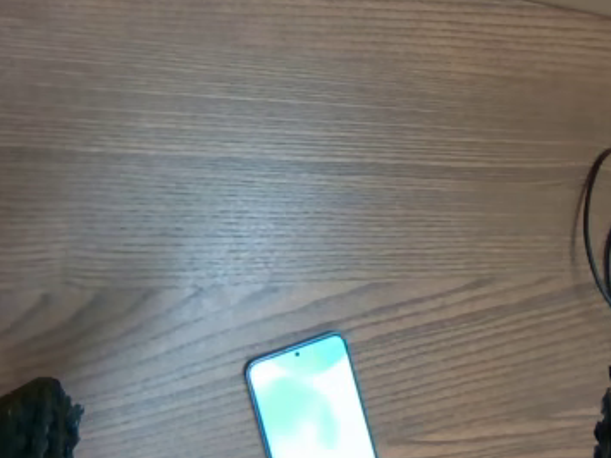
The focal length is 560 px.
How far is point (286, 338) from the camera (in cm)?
40.0
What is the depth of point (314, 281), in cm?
41.2
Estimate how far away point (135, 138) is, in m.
0.374
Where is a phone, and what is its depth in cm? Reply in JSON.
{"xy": [319, 448], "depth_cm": 39.1}
